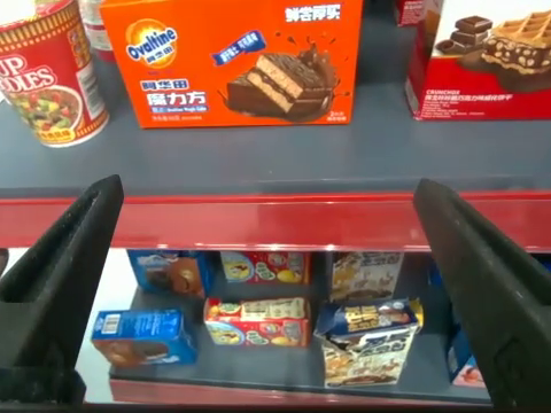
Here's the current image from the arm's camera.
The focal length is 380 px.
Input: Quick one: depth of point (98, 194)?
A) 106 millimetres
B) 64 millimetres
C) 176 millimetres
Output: A
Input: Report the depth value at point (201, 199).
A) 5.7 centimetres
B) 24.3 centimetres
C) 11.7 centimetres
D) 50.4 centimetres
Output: B
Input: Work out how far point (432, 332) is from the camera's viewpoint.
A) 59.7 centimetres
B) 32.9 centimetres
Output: A
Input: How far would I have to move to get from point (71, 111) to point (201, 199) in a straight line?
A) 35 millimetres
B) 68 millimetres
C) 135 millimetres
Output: C
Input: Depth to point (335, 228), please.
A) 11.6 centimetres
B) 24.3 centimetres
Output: B
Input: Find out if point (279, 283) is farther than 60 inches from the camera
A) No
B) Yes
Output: A
